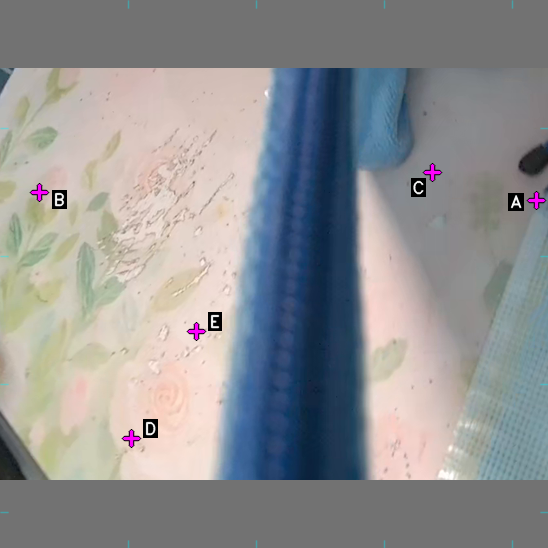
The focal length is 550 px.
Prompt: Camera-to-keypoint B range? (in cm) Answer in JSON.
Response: {"answer_cm": 56.0}

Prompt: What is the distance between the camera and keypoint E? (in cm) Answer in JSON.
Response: {"answer_cm": 41.8}

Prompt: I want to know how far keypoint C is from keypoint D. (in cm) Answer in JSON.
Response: {"answer_cm": 28.2}

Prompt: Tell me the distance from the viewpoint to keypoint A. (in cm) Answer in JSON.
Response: {"answer_cm": 31.7}

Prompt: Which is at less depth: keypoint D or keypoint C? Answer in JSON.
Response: {"answer": "keypoint C"}

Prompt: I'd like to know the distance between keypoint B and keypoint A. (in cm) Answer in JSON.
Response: {"answer_cm": 46.5}

